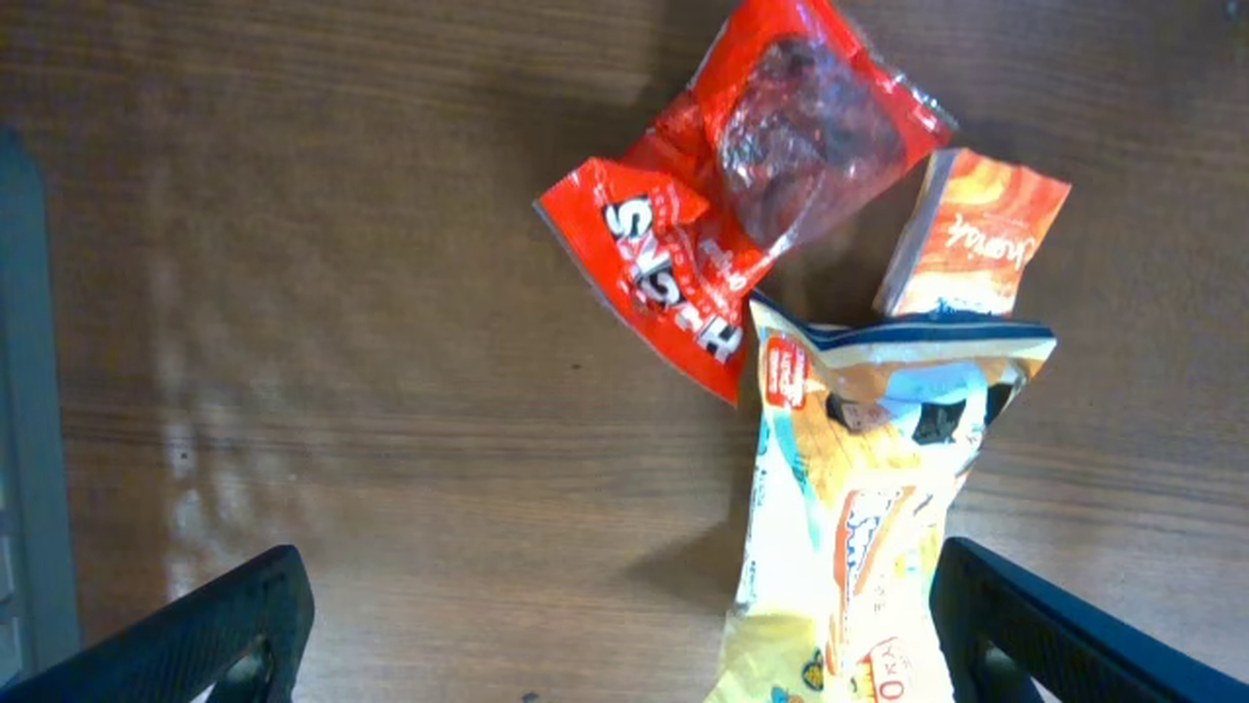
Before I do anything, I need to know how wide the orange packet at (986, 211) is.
~2.0 inches

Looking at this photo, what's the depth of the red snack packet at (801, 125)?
~9.6 inches

